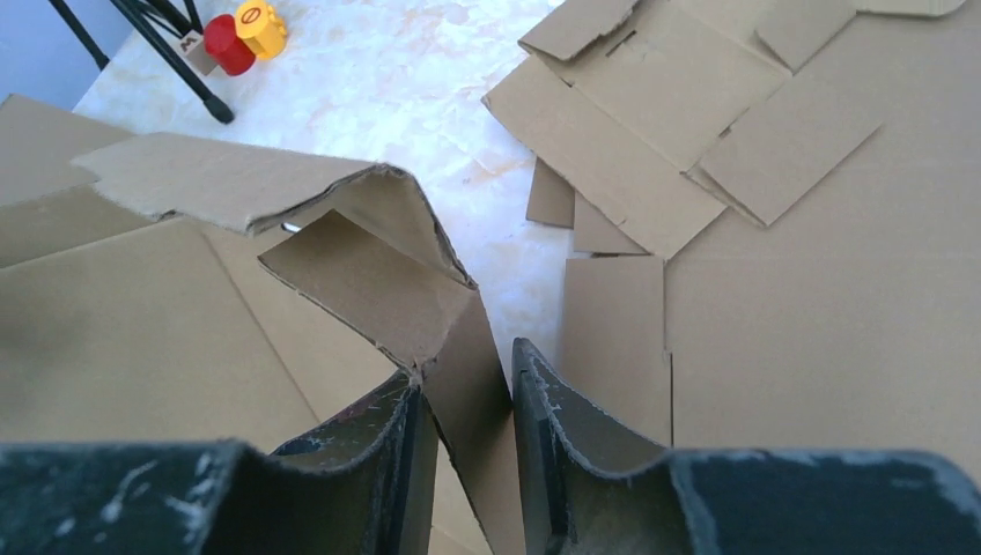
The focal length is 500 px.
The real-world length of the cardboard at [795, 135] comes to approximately 9.7 cm.
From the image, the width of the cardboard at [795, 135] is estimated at 6.1 cm.
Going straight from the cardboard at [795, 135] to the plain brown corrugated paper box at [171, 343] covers 36.8 cm.
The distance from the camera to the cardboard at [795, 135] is 30.8 cm.
